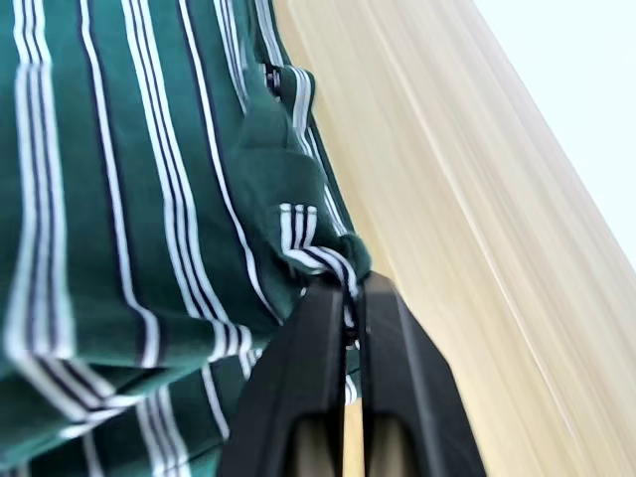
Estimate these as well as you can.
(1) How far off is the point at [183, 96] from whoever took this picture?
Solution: The point at [183, 96] sits about 16.0 cm away.
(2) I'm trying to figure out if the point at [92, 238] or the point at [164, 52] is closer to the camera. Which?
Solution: Going with the point at [92, 238].
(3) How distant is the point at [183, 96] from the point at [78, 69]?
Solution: About 5.0 cm, straight-line.
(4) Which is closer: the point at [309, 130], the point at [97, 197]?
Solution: The point at [97, 197], I think.
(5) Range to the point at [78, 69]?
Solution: The camera is 14.7 cm from the point at [78, 69].
